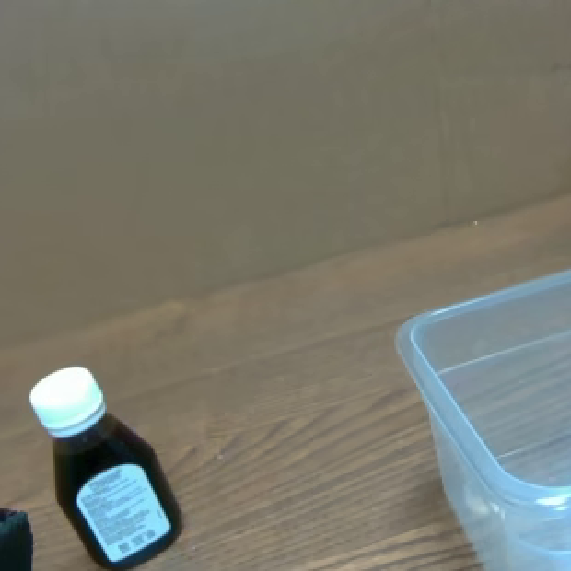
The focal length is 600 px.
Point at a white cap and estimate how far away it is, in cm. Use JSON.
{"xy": [65, 395], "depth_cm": 27.6}
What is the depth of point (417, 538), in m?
0.30
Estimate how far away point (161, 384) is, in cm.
47.7
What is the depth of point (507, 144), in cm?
60.0
